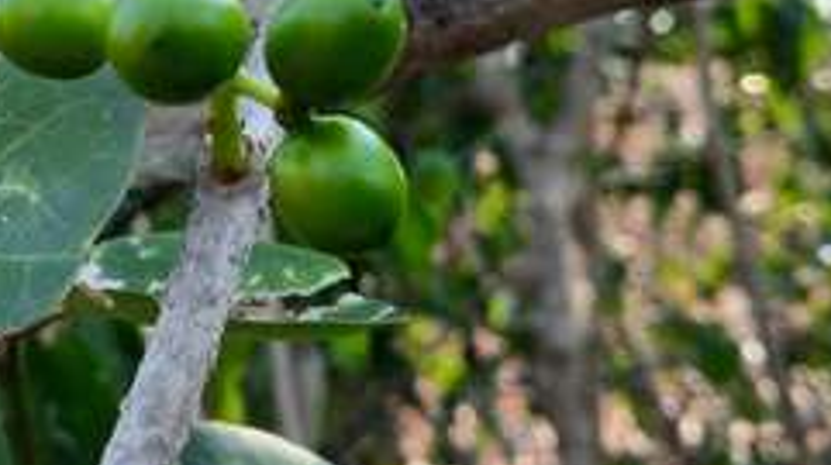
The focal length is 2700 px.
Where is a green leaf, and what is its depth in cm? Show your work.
Pixel: (263, 318)
Edge pixels: (70, 304), (401, 322)
Apparent span = √((401 - 70)² + (322 - 304)²) = 331 px
Actual span ≈ 3.0 cm
Depth = focal length · actual span / apparent span = 2700 · 3.0 / 331 = 24.5 cm
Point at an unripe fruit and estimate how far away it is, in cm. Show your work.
Pixel: (336, 184)
Edge pixels: (291, 136), (387, 239)
Apparent span = √((387 - 291)² + (239 - 136)²) = 141 px
Actual span ≈ 1.2 cm
Depth = focal length · actual span / apparent span = 2700 · 1.2 / 141 = 23.0 cm
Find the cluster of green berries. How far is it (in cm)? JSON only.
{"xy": [208, 56], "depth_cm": 23.0}
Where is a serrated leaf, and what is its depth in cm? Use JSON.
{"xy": [1, 191], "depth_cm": 24.3}
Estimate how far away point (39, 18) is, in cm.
24.5
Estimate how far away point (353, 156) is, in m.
0.24
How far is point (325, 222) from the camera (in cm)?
23.7
